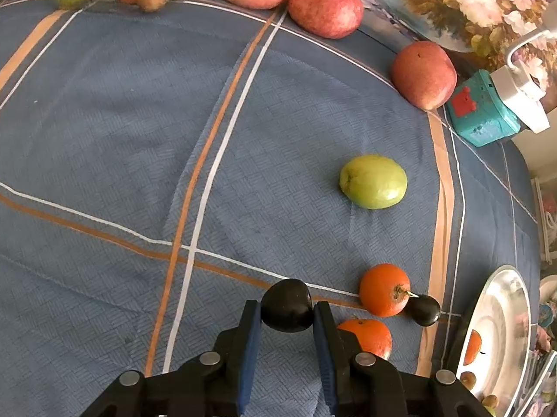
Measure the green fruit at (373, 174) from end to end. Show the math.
Physical span ≈ 3.7 cm
Edges: (373, 154), (373, 209)
Span in the image = 209 - 154 = 55 px
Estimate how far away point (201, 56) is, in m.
0.164
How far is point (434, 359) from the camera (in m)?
0.198
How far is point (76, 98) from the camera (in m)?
0.126
